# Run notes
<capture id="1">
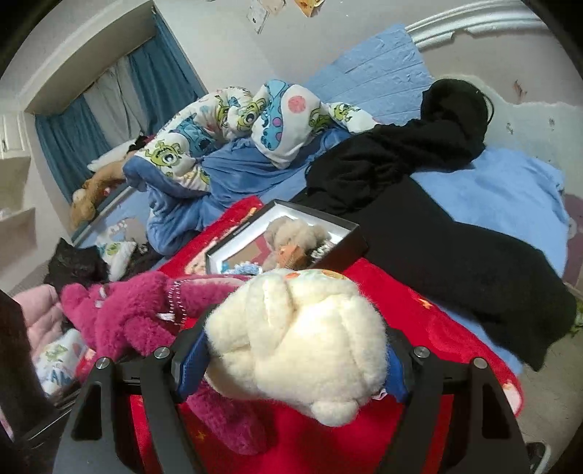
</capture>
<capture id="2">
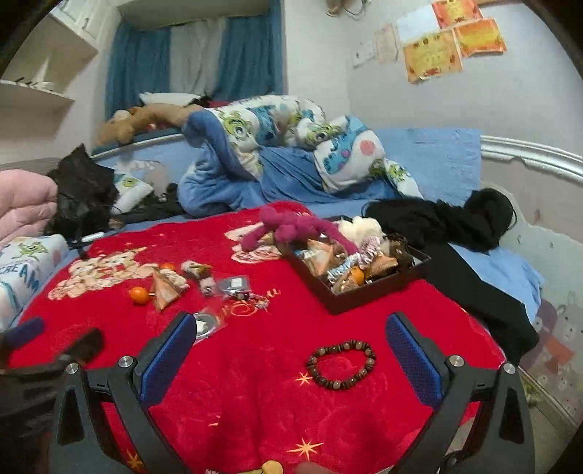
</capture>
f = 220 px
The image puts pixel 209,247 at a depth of 23.0 inches.
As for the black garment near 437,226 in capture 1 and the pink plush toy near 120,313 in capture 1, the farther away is the black garment.
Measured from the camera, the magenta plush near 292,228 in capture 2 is 18.4 inches away.
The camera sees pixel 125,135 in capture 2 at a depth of 39.7 inches.
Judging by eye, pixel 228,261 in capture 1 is 18.1 inches from the camera.
